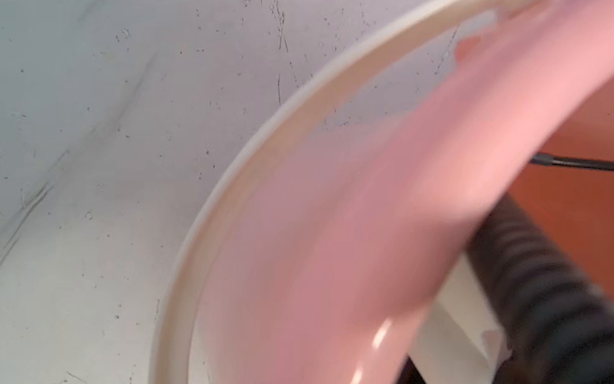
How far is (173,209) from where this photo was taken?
0.26 meters

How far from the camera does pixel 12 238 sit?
0.23m

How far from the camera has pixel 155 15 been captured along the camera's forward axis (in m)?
0.28

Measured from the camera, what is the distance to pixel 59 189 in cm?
24.5

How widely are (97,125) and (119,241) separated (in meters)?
0.07

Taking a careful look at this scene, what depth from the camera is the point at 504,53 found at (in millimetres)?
60

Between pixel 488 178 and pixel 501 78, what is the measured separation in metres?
0.01

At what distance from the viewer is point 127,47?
0.27m

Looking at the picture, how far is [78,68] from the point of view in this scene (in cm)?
25.8

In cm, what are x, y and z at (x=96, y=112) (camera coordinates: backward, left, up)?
(-25.7, 13.2, 4.6)

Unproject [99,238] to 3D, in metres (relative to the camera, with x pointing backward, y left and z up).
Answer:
(-0.248, 0.126, -0.027)

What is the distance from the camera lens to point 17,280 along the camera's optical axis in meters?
0.23

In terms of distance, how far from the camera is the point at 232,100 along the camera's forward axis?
282mm

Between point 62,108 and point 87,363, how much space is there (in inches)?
5.69

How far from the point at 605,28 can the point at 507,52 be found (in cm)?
1.3

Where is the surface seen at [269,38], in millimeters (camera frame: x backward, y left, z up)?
(-295, 27, 99)

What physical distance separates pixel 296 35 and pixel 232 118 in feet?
0.24
